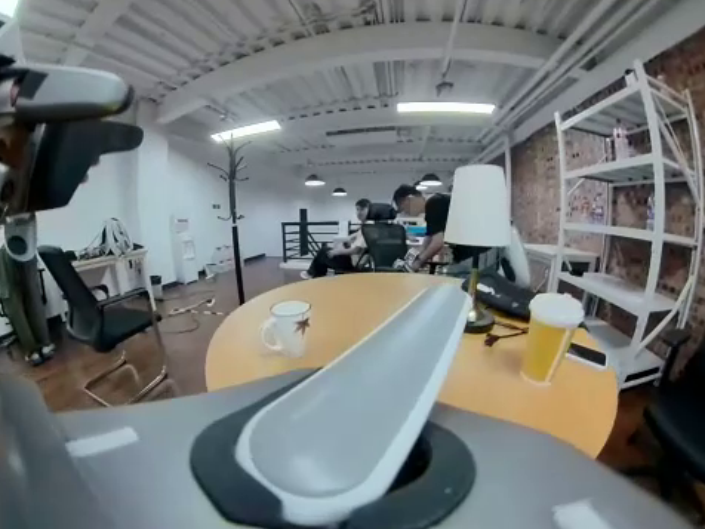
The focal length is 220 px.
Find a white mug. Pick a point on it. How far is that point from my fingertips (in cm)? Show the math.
Where the fingertips would meet: pixel (326, 366), depth ≈ 10.7 cm
White mug: pixel (283, 332), depth ≈ 36.7 cm
Ahead = object depth − fingertip depth = 36.7 − 10.7 = 26.0 cm
Right of the fingertips ≈ -9.2 cm
Down from the fingertips ≈ 6.9 cm
Total distance = √(ahead² + right² + down²) = √(26.0² + (-9.2)² + 6.9²) = 28.4 cm
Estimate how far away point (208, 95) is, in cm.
201.0
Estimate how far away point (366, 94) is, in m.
2.79
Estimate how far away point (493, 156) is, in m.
3.47
